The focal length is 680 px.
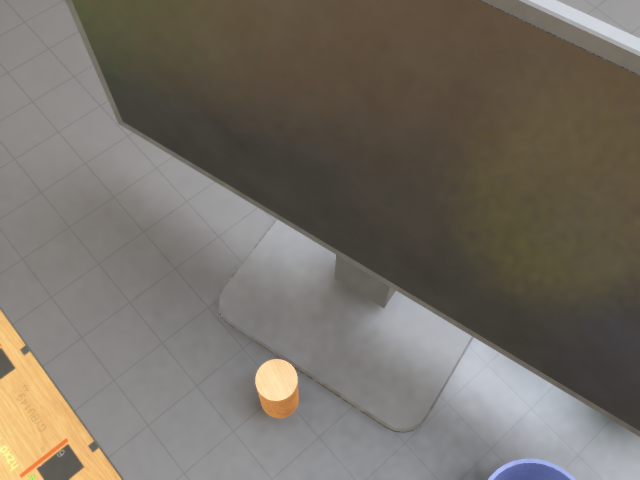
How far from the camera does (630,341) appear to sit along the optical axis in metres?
0.405

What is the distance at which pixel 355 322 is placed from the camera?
2.031ft

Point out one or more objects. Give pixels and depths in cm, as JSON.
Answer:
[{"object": "cylinder", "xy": [277, 388], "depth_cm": 53.3}]

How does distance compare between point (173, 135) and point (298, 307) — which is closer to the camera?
point (173, 135)

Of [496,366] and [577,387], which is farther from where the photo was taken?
[496,366]

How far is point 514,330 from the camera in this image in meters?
0.483

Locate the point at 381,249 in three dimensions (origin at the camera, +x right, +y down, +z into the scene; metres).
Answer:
(0.046, 0.007, 0.505)

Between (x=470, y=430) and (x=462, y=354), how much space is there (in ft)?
0.217

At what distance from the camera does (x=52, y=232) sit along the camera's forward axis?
666 mm

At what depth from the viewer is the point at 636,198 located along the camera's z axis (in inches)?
12.09

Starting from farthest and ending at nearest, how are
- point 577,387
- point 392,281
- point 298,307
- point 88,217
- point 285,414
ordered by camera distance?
point 88,217 → point 298,307 → point 285,414 → point 392,281 → point 577,387

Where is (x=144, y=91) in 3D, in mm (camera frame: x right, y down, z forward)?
(-137, -116, 528)

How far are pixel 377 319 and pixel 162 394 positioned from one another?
0.204 metres

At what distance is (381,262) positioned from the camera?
0.523m

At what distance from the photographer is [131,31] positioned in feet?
1.516

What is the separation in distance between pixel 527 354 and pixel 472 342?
4.82 inches

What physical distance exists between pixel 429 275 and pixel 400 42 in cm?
21.6

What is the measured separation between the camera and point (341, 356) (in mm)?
605
